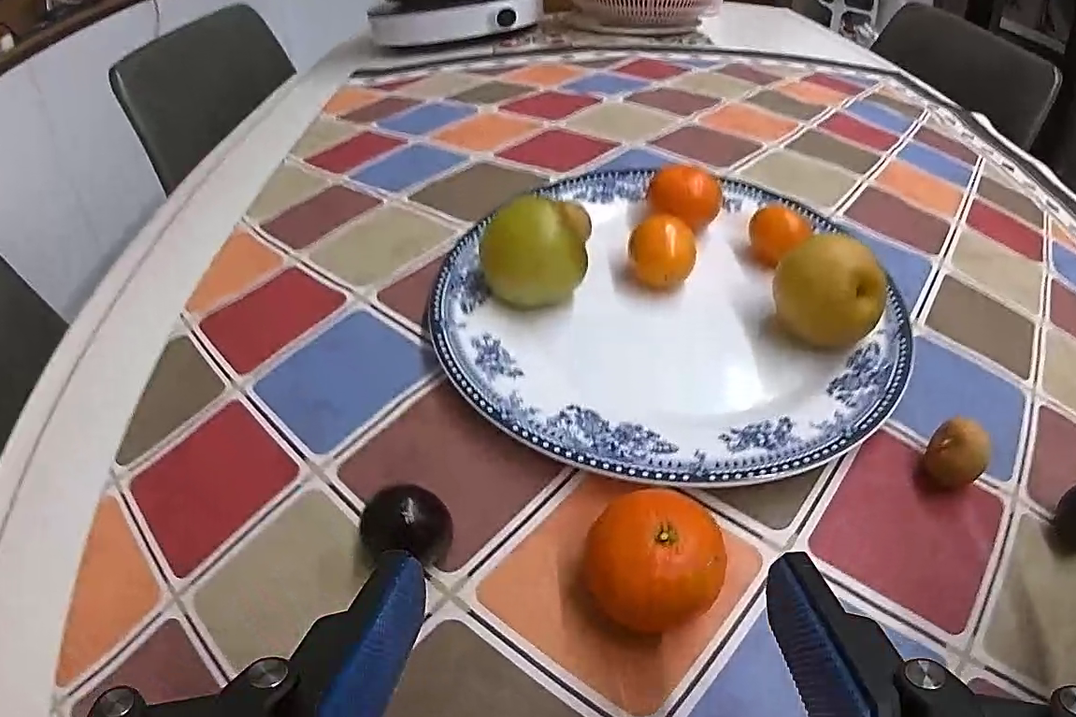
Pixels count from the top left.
Side to side, the width of the loose orange @ (654, 559) is about 0.040 metres.
The estimated width of the green apple @ (533, 250) is 0.046 metres.
Of the blue-patterned plate @ (668, 464) and the green apple @ (533, 250), the more distant from the viewpoint is the green apple.
Between the yellow pear @ (829, 291) and the small brownish fruit @ (955, 451), the lens is nearest to the small brownish fruit.
As the crow flies, the blue-patterned plate @ (668, 464) to the yellow pear @ (829, 291) is 0.096 metres.
